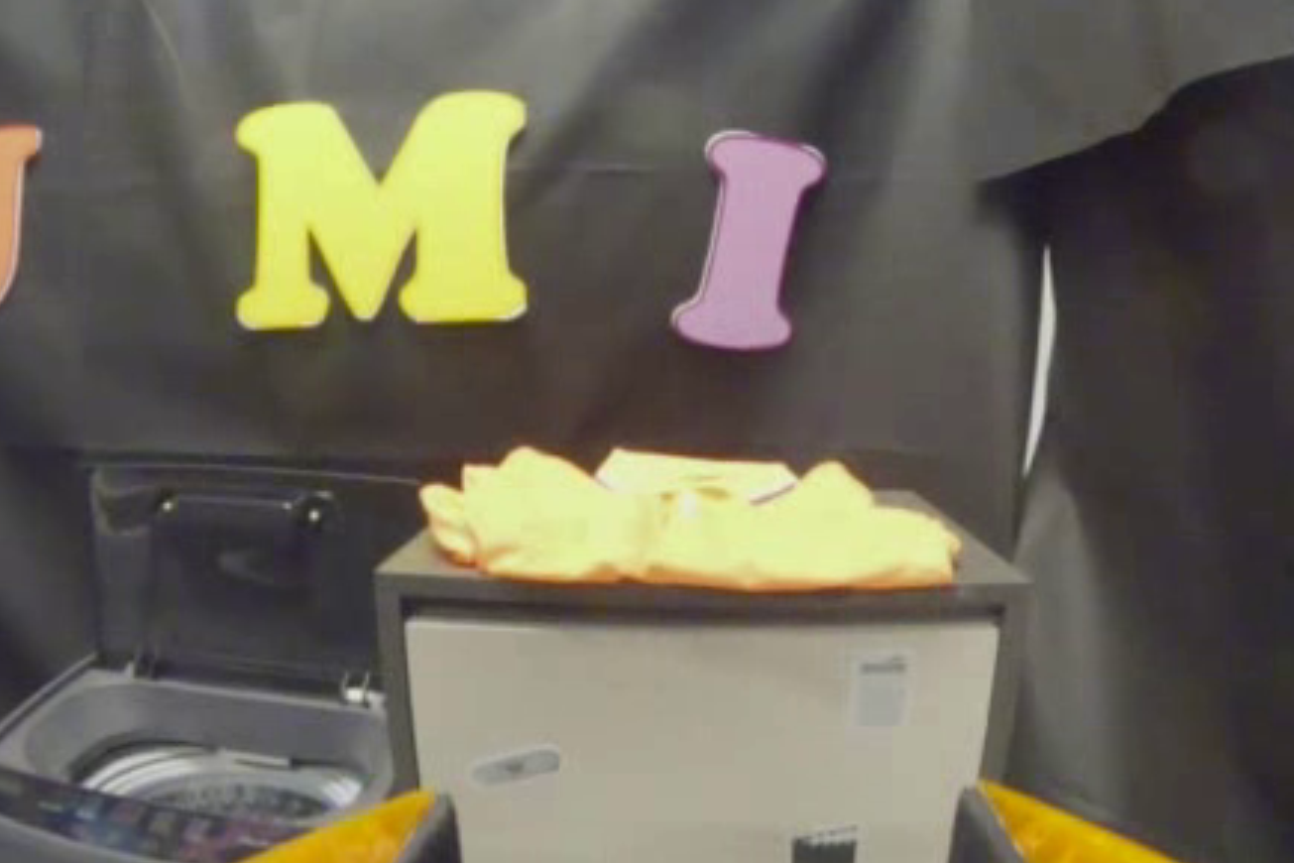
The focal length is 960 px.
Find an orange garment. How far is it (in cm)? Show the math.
Location: (694, 525)
Endpoints: (426, 510), (952, 533)
Apparent span = √((952 - 426)² + (533 - 510)²) = 527 px
True span ≈ 32.8 cm
Distance = focal length × true span / apparent span = 960 × 32.8 / 527 = 59.7 cm
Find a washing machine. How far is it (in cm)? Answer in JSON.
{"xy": [191, 748], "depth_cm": 78.7}
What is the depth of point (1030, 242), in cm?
108.3
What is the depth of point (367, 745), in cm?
76.5
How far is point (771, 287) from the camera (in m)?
1.144
